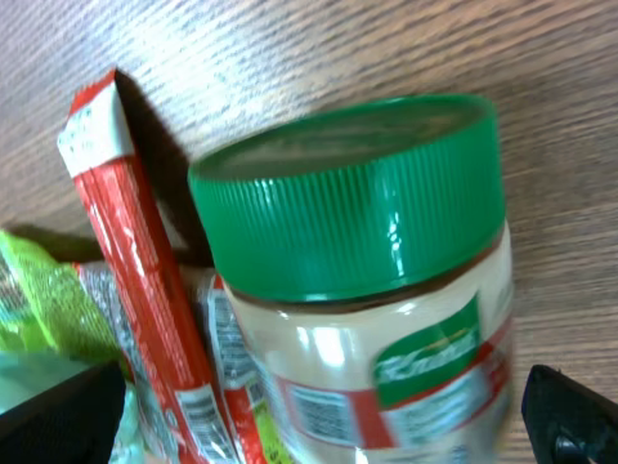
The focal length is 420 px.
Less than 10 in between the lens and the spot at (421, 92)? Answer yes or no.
Yes
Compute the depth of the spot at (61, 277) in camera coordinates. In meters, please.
Roughly 0.180 m
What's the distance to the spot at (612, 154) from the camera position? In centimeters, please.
Roughly 10.3 cm
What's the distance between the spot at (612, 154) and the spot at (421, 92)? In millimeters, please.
Roughly 51 mm
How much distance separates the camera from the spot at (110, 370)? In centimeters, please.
Roughly 9.1 cm
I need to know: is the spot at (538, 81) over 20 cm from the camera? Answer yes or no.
No
